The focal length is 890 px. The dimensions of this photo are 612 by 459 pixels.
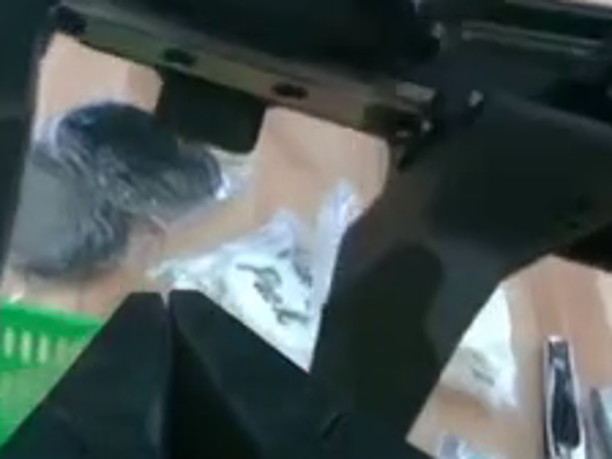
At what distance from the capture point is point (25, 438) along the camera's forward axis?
0.216ft

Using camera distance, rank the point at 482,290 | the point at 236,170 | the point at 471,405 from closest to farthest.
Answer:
the point at 482,290 < the point at 471,405 < the point at 236,170

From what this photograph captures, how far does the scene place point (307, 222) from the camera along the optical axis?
482 mm

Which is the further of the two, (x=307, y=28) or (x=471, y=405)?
(x=471, y=405)

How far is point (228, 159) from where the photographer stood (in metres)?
0.506

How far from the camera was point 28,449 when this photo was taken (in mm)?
64

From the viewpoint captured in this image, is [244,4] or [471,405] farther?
[471,405]

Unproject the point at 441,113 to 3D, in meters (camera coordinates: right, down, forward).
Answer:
(0.022, -0.020, 0.156)

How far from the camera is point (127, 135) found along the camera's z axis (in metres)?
0.476

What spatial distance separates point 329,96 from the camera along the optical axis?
0.518 feet

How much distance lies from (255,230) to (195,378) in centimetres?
37.6

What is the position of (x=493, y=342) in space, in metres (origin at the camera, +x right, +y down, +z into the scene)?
(0.078, 0.049, 0.421)

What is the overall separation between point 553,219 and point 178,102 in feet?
0.220

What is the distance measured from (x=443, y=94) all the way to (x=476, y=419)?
286 mm

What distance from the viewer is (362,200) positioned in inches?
19.91

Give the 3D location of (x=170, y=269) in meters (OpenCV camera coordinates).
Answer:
(-0.063, 0.019, 0.409)

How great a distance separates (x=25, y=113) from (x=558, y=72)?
92 mm

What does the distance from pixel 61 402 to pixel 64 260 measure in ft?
1.178

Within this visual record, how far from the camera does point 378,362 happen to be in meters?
0.143

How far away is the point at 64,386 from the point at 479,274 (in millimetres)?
84

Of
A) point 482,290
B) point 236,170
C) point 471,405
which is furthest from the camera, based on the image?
point 236,170

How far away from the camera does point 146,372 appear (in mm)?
81
